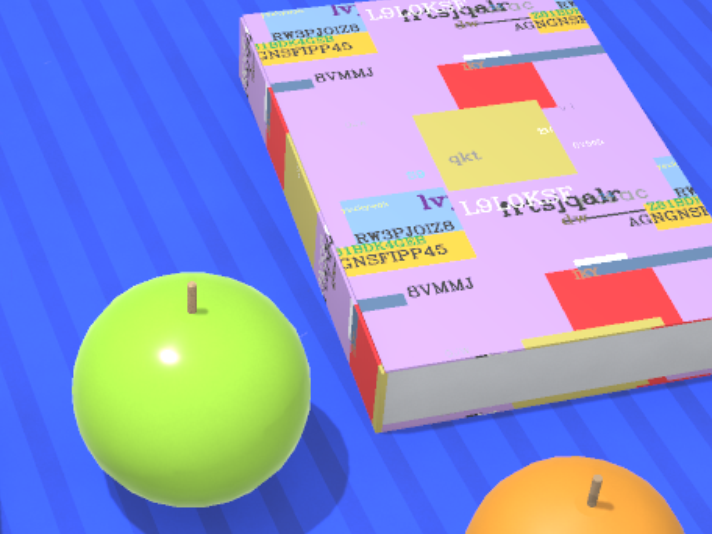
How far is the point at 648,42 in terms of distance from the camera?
68.9cm

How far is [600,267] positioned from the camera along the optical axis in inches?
21.53

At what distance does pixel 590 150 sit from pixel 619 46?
110mm

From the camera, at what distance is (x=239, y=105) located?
2.106 ft

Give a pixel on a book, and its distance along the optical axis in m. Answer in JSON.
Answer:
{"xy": [487, 205], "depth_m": 0.566}

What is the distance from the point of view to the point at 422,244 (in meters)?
0.55

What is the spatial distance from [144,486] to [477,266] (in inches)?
5.31

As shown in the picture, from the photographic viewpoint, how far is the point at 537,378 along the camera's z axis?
533mm

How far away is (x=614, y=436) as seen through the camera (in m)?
0.53

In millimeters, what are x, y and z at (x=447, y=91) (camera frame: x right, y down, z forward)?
(33, -63, 610)

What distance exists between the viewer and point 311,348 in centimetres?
55.1

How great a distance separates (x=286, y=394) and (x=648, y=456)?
12.4cm

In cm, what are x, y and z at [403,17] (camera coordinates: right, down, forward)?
(1.8, -9.4, 64.2)

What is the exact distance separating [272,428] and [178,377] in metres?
0.03

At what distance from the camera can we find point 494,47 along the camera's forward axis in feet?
2.07
